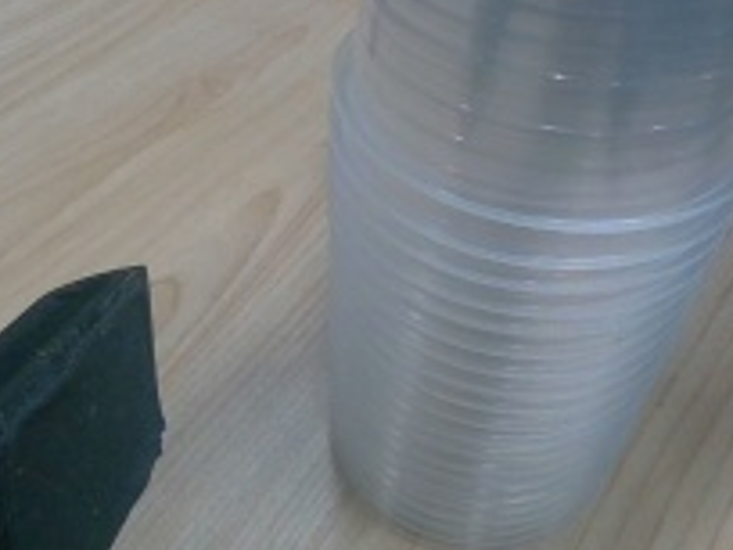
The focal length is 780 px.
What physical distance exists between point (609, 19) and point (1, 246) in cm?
20.6

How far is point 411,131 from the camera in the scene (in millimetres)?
106

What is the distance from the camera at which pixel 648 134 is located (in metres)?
0.099

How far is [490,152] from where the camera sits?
0.334 ft

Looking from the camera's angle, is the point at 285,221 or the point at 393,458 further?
the point at 285,221

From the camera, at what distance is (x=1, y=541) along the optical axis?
0.066 meters

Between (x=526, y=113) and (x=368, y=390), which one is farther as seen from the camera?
(x=368, y=390)

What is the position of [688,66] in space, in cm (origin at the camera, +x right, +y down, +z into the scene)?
(3.9, -2.5, 9.5)

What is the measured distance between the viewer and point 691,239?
114mm

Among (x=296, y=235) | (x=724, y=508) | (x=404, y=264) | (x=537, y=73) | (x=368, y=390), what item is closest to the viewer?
(x=537, y=73)

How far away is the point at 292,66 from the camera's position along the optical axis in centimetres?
31.8

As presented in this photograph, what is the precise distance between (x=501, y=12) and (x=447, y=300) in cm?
4.2

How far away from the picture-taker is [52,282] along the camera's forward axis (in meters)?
0.230

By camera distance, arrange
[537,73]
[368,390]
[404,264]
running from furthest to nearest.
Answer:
[368,390]
[404,264]
[537,73]

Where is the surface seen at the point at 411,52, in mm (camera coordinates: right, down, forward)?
(6, -29, 101)

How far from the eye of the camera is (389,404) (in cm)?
14.2

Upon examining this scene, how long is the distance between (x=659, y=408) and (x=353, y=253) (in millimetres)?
117

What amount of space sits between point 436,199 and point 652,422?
0.122m

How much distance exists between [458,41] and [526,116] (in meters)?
0.013

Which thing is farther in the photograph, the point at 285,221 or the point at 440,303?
the point at 285,221

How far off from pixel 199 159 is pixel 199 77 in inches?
2.12

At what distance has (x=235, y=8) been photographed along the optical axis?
1.151 ft

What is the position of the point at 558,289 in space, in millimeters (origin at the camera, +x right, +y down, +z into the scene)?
(27, 2, 111)
